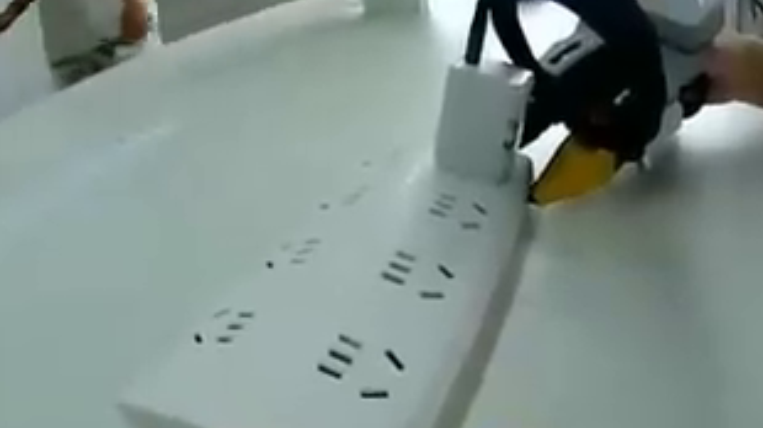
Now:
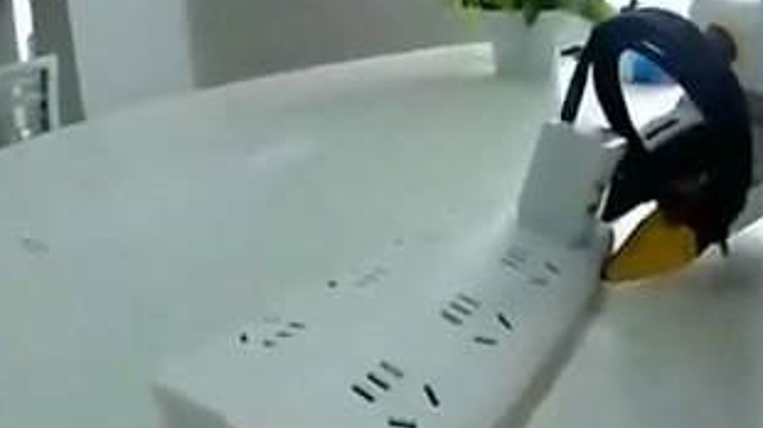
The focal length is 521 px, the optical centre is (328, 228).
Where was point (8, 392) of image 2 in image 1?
out of view
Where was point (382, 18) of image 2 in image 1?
out of view
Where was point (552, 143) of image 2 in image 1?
moved
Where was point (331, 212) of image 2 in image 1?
[204, 184]
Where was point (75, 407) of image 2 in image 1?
[2, 409]
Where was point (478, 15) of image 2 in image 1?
out of view
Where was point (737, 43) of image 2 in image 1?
moved
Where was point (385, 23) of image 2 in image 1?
out of view
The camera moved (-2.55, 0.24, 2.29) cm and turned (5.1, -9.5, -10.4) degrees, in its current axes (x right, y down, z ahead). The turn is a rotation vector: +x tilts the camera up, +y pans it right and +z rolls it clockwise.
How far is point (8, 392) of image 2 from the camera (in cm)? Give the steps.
Match in image 1: out of view, so can't triangulate
Estimated depth ≈ 19.3 cm
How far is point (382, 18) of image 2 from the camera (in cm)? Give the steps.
Match in image 1: out of view, so can't triangulate
Estimated depth ≈ 267.3 cm
